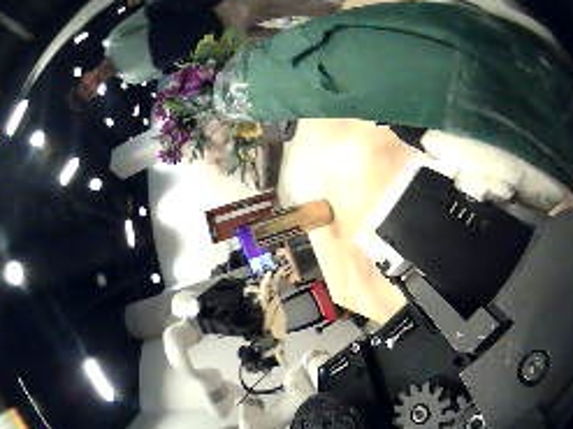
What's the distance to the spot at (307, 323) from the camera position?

1.78 m

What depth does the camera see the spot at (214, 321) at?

0.28 m

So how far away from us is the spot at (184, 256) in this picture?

3.89 m

